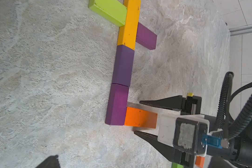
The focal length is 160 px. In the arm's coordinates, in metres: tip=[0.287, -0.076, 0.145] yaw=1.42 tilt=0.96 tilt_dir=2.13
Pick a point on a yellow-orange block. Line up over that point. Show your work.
Yellow-orange block: at (129, 18)
Spot straight below the gripper: (52, 125)
Error right in the picture ≈ 0.108 m
Error up in the picture ≈ 0.150 m
Picture right, in the arm's axes = (cos(yaw), sin(yaw)) = (cos(1.42), sin(1.42)) = (0.150, 0.989)
Picture up, in the arm's axes = (-sin(yaw), cos(yaw)) = (-0.989, 0.150)
Move = error right · picture right + error up · picture up = 0.108 · (0.150, 0.989) + 0.150 · (-0.989, 0.150) = (-0.132, 0.129) m
Goal = tip + move = (0.287, -0.076) + (-0.132, 0.129) = (0.155, 0.053) m
Distance to move = √((-0.132)² + 0.129²) = 0.185 m
Lined up to begin with (within 0.02 m)? 0.185 ≥ 0.02, so no
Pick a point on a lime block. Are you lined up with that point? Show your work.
Lime block: at (107, 5)
Spot straight below the gripper: (52, 125)
Error right in the picture ≈ 0.063 m
Error up in the picture ≈ 0.154 m
Picture right, in the arm's axes = (cos(yaw), sin(yaw)) = (cos(1.42), sin(1.42)) = (0.150, 0.989)
Picture up, in the arm's axes = (-sin(yaw), cos(yaw)) = (-0.989, 0.150)
Move = error right · picture right + error up · picture up = 0.063 · (0.150, 0.989) + 0.154 · (-0.989, 0.150) = (-0.143, 0.085) m
Goal = tip + move = (0.287, -0.076) + (-0.143, 0.085) = (0.144, 0.009) m
Distance to move = √((-0.143)² + 0.085²) = 0.166 m
Lined up (within 0.02 m)? 0.166 ≥ 0.02, so no
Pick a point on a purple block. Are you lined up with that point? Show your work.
Purple block: at (146, 37)
Spot straight below the gripper: (52, 125)
Error right in the picture ≈ 0.155 m
Error up in the picture ≈ 0.130 m
Picture right, in the arm's axes = (cos(yaw), sin(yaw)) = (cos(1.42), sin(1.42)) = (0.150, 0.989)
Picture up, in the arm's axes = (-sin(yaw), cos(yaw)) = (-0.989, 0.150)
Move = error right · picture right + error up · picture up = 0.155 · (0.150, 0.989) + 0.130 · (-0.989, 0.150) = (-0.105, 0.173) m
Goal = tip + move = (0.287, -0.076) + (-0.105, 0.173) = (0.182, 0.097) m
Distance to move = √((-0.105)² + 0.173²) = 0.202 m
Lined up (within 0.02 m)? 0.202 ≥ 0.02, so no
